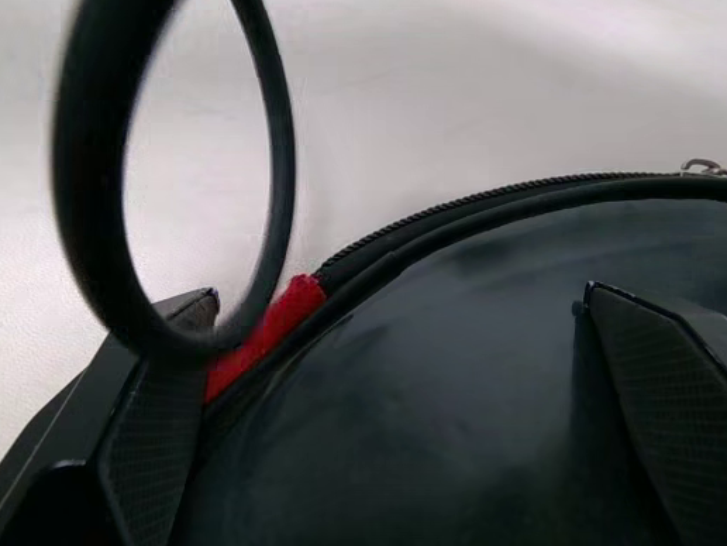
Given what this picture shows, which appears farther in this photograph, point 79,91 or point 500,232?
point 500,232

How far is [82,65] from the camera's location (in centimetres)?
7.0

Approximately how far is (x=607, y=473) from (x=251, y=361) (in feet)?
0.196

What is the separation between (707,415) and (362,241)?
0.059 metres

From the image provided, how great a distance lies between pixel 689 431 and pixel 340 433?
1.92 inches

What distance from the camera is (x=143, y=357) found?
2.69 inches

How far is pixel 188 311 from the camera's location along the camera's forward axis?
8.1 cm

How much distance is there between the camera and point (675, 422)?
3.06 inches

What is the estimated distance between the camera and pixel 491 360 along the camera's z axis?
3.93 inches

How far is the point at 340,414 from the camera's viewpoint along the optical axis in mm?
90

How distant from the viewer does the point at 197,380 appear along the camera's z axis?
82 mm

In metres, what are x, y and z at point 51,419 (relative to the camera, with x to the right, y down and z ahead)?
(-0.035, 0.016, 0.060)

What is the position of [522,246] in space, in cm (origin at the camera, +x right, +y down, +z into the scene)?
(3.0, -0.5, 10.8)

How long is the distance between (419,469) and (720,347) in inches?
1.78

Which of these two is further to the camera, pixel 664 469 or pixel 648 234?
pixel 648 234

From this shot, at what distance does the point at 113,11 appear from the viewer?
0.293 feet

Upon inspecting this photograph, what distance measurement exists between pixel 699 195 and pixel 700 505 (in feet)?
0.232

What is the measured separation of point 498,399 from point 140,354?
5.9cm

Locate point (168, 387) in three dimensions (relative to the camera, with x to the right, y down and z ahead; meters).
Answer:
(-0.026, 0.015, 0.073)

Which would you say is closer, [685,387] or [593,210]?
[685,387]

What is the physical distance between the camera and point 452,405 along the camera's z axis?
94 millimetres
